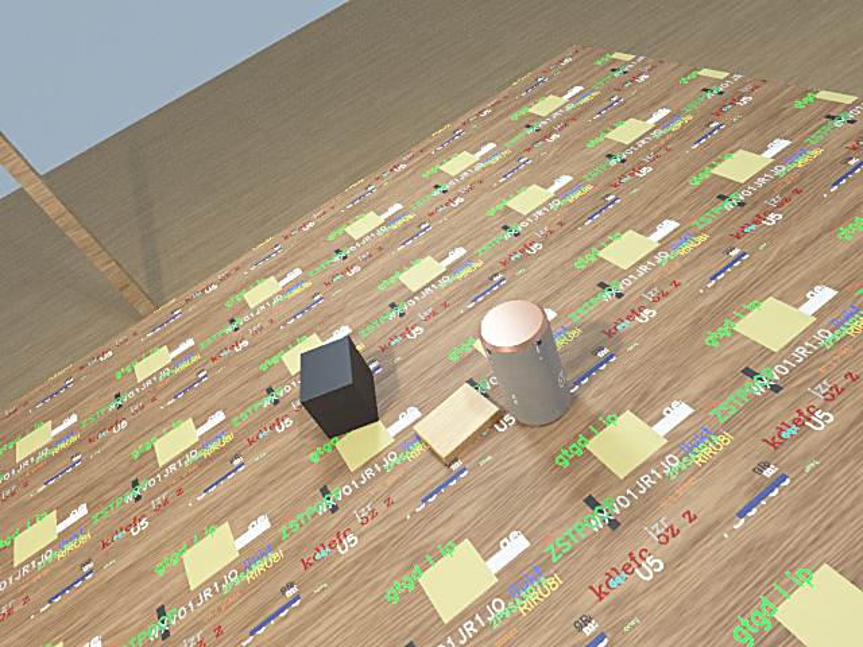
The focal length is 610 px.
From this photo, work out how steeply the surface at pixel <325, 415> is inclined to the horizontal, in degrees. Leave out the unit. 90
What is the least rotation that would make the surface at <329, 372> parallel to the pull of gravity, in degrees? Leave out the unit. 90
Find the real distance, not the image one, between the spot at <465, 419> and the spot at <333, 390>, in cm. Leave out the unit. 14.5
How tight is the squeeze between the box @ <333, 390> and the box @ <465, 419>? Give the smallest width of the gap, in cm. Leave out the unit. 5.5
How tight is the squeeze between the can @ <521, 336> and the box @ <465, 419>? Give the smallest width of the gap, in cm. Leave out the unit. 0.9
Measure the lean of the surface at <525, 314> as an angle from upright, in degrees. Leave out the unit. 90
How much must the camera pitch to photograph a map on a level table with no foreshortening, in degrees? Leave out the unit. 49
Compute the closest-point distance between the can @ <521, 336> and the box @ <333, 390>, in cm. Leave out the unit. 15.3
